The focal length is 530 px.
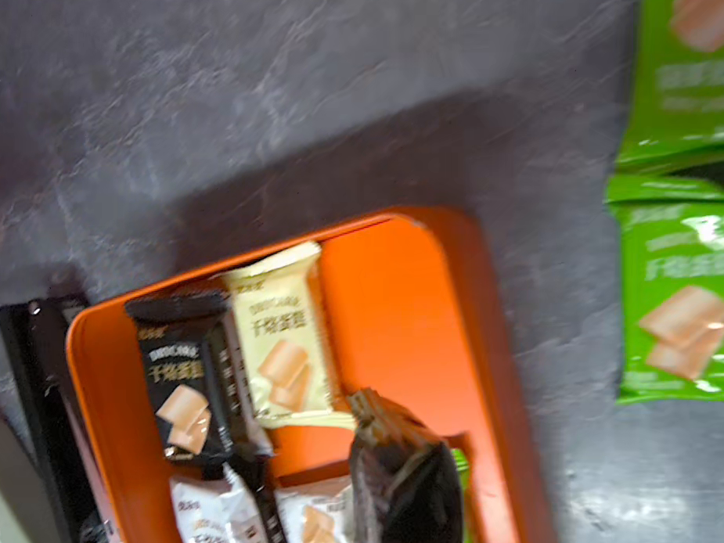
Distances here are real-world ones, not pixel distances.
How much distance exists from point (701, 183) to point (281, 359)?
185 millimetres

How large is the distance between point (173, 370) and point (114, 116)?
0.13m

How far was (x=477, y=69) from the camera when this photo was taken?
21.8cm

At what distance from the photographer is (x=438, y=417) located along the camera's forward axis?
9.35 inches

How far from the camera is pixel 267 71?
0.26m

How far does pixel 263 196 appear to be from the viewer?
26.7 cm

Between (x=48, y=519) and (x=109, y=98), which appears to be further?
(x=48, y=519)

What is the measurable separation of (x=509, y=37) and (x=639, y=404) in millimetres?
147

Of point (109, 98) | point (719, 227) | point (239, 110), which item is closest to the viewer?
point (719, 227)

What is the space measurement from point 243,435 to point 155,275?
10.0 centimetres

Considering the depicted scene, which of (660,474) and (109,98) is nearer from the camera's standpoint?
(660,474)

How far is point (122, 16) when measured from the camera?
0.949 feet

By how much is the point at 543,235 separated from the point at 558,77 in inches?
2.25

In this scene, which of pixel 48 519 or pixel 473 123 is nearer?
pixel 473 123

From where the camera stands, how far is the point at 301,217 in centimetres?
25.9

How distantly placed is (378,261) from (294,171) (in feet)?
0.19

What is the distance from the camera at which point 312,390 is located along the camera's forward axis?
0.25 metres

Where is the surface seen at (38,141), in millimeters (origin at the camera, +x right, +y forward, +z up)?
(-183, 324, 68)

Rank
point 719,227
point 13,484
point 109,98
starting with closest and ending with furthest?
point 719,227 → point 109,98 → point 13,484

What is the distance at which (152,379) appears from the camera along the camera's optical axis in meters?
0.26

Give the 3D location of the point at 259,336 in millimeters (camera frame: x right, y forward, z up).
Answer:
(-48, 254, -30)

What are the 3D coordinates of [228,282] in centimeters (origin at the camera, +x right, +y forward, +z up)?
(-6.3, 26.1, -0.6)

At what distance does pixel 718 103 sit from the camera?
172mm
